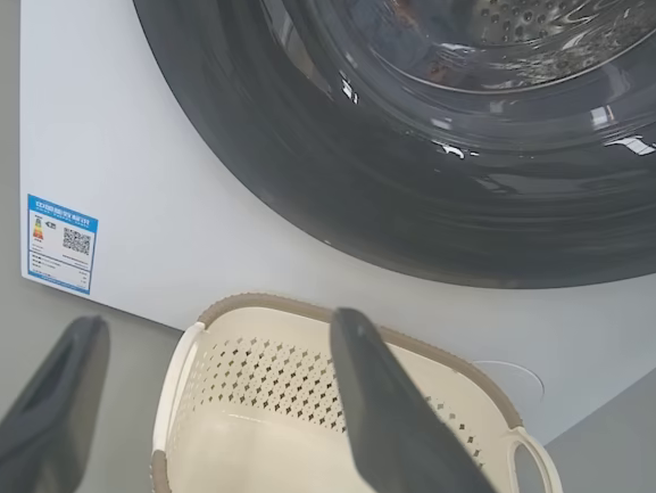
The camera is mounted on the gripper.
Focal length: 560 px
the point at (221, 418) observed depth (mm)	504
Euclidean the point at (90, 139)–the point at (197, 140) (mm)	83
depth order the point at (287, 156) vs the point at (581, 458) - farther	point at (581, 458)
dist the point at (287, 156) to the point at (221, 418) (mm)	270
the point at (567, 202) vs the point at (557, 327) closest	point at (567, 202)
3D dist the point at (581, 458) to the point at (567, 202) (mm)	397
lens-to-point at (90, 139) distance (mm)	390
